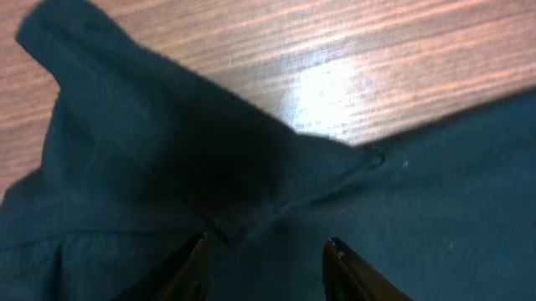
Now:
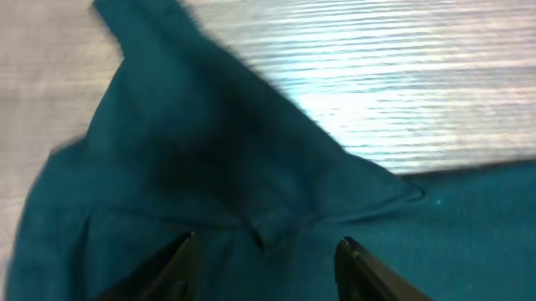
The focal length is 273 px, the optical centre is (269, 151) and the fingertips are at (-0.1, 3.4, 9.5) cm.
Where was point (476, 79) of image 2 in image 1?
[419, 31]
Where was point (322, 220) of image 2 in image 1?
[286, 205]
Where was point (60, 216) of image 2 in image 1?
[27, 252]
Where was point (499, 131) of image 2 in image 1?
[453, 78]
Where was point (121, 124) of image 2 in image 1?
[73, 152]
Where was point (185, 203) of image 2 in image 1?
[153, 215]
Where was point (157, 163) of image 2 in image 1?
[116, 182]
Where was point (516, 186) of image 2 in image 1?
[481, 131]
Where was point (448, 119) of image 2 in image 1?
[398, 77]
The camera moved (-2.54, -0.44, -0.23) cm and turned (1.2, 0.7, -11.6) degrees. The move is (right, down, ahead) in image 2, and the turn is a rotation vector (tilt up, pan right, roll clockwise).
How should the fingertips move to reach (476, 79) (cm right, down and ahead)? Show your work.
Match in image 1: (419, 31)
Lens distortion: small
With the camera's turn undone = (419, 31) rotated by (-1.2, -0.7, 11.6) degrees = (434, 70)
Shift in x = 434 - 476 = -42 px
Pixels from centre = 434 - 269 = 165 px
Depth = (focal length * move right - pixels from centre * move ahead) / shift = (273 * (-2.54) - 165 * (-0.23)) / (-42) = (-693.42 - (-37.95)) / (-42) = -655.47 / (-42) = 15.6 cm
Right of the camera ≈ 12.0 cm
Down from the camera ≈ -4.2 cm
From the fingertips = (right, down, depth) - fingertips = (12.0, -4.2, 15.6) - (-0.1, 3.4, 9.5) = (12.1, -7.6, 6.1) cm
Between the fingers? no
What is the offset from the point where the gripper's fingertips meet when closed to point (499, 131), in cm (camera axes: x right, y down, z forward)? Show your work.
Match in image 1: (453, 78)
Lens distortion: small
With the camera's turn undone = (453, 78) rotated by (-1.2, -0.7, 11.6) degrees = (458, 122)
Shift in x = 458 - 499 = -41 px
Pixels from centre = 458 - 269 = 189 px
Depth = (focal length * move right - pixels from centre * move ahead) / shift = (273 * (-2.54) - 189 * (-0.23)) / (-41) = (-693.42 - (-43.47)) / (-41) = -649.95 / (-41) = 15.9 cm
Right of the camera ≈ 13.6 cm
Down from the camera ≈ -1.2 cm
From the fingertips = (right, down, depth) - fingertips = (13.6, -1.2, 15.9) - (-0.1, 3.4, 9.5) = (13.7, -4.6, 6.4) cm
Between the fingers? no
